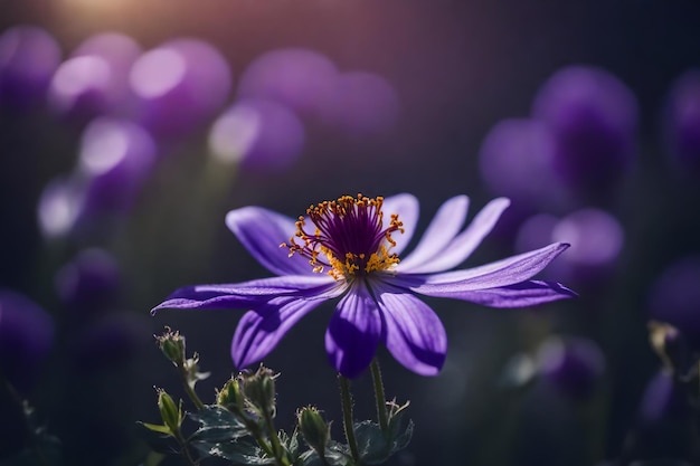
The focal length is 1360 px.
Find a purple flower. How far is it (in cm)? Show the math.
Pixel: (367, 277)
Edge pixels: (152, 311), (565, 247)
Size in the image = sqrt((565 - 152)**2 + (311 - 247)**2) = 418 px
Physical size ~ 7.0 cm
Distance from the camera = focal length * physical size / size in the image = 1360 * 7.0 / 418 = 22.8 cm
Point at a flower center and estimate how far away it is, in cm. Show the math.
Pixel: (347, 237)
Edge pixels: (281, 245), (403, 231)
Size in the image = sqrt((403 - 281)**2 + (245 - 231)**2) = 123 px
Physical size ~ 2.2 cm
Distance from the camera = focal length * physical size / size in the image = 1360 * 2.2 / 123 = 24.3 cm
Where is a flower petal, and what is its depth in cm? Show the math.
Pixel: (249, 293)
Edge pixels: (151, 311), (343, 284)
Size in the image = sqrt((343 - 151)**2 + (311 - 284)**2) = 194 px
Physical size ~ 2.9 cm
Distance from the camera = focal length * physical size / size in the image = 1360 * 2.9 / 194 = 20.3 cm
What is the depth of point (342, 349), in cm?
18.9
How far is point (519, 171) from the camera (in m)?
0.354
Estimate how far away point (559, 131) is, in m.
0.329
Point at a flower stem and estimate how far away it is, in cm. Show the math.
Pixel: (379, 396)
Edge pixels: (375, 358), (385, 431)
Size in the image = sqrt((385 - 375)**2 + (431 - 358)**2) = 74 px
Physical size ~ 1.1 cm
Distance from the camera = focal length * physical size / size in the image = 1360 * 1.1 / 74 = 20.2 cm
